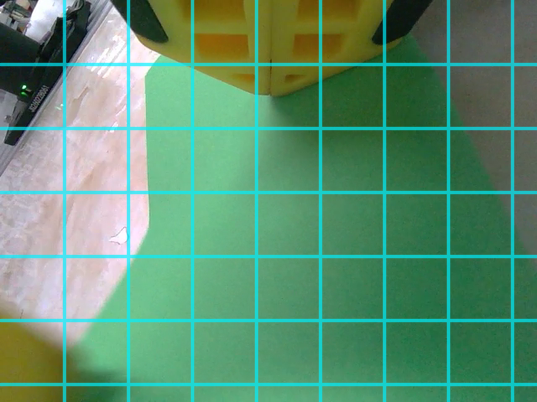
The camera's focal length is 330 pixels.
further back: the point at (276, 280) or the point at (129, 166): The point at (129, 166).
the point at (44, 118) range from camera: 0.31 m.
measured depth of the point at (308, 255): 0.07 m.
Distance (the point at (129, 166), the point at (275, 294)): 0.10 m.
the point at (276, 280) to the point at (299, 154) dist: 0.03 m.
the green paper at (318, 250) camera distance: 0.07 m.
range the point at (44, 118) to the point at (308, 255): 0.34 m.
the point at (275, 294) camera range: 0.07 m.
